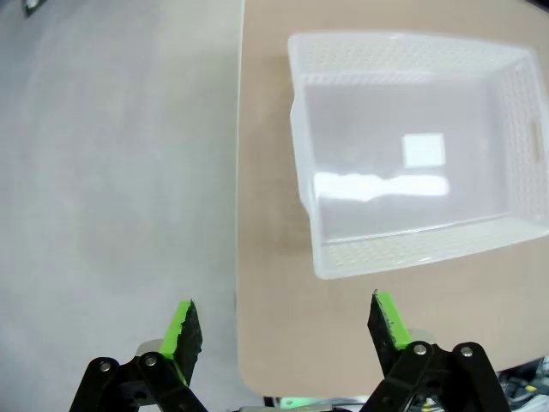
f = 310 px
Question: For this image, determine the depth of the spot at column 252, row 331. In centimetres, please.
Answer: 34.1 cm

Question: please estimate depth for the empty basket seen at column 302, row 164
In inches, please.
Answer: 9.8 in

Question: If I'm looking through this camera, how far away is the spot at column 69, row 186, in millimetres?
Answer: 1167 mm

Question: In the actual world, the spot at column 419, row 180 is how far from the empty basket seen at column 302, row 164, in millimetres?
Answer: 157 mm

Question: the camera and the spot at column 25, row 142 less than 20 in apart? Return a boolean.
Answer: false

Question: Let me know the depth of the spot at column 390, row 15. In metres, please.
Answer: 0.300 m

